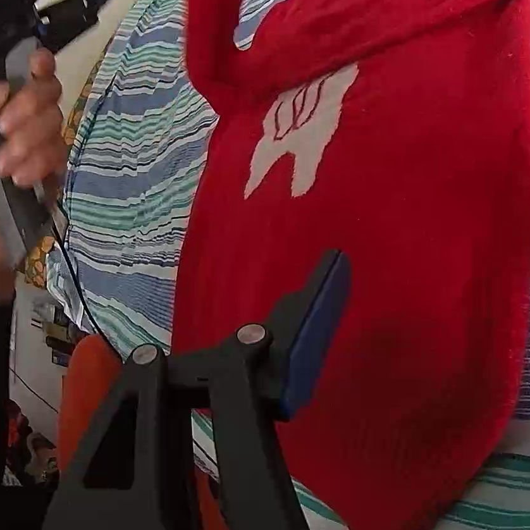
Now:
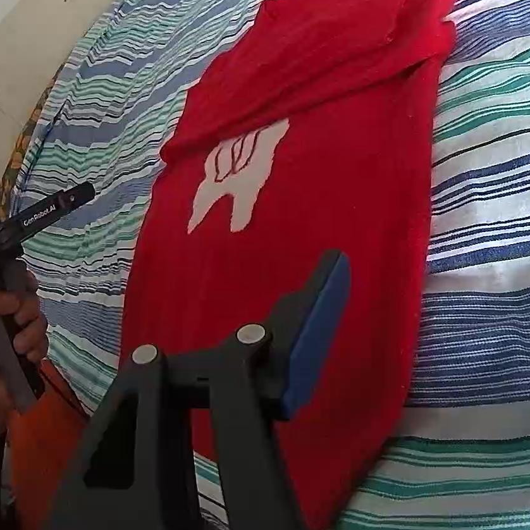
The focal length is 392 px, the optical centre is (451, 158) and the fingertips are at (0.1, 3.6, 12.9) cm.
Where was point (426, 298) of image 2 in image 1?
out of view
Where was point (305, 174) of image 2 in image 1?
[379, 129]
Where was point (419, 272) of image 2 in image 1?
[529, 248]
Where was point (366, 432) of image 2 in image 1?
[459, 449]
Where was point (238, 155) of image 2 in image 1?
[300, 109]
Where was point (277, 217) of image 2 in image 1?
[346, 179]
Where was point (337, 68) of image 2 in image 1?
[410, 5]
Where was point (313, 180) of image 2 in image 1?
[389, 133]
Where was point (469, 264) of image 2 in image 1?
out of view
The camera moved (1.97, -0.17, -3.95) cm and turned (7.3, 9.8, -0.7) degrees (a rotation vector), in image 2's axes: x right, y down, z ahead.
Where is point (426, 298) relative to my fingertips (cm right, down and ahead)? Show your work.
Same point in image 1: out of view, so can't triangulate
Estimated depth ≈ 17.0 cm
Right of the camera ≈ -1.2 cm
Down from the camera ≈ 6.4 cm
From the fingertips = (right, down, depth) - fingertips = (-1.2, 6.4, 17.0) - (0.1, 3.6, 12.9) = (-1.3, 2.8, 4.1) cm
Between the fingers? no
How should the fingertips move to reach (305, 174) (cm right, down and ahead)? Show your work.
Same point in image 1: (379, 129)
Lens distortion: small
With the camera's turn undone = (379, 129) rotated by (-7.3, -9.8, 0.7) degrees = (307, 178)
Disparity in y = 178 - 174 = 4 px, too small to triangulate
Estimated depth ≈ 24.7 cm
Right of the camera ≈ -9.7 cm
Down from the camera ≈ 1.1 cm
From the fingertips = (right, down, depth) - fingertips = (-9.7, 1.1, 24.7) - (0.1, 3.6, 12.9) = (-9.8, -2.5, 11.8) cm
Between the fingers? no
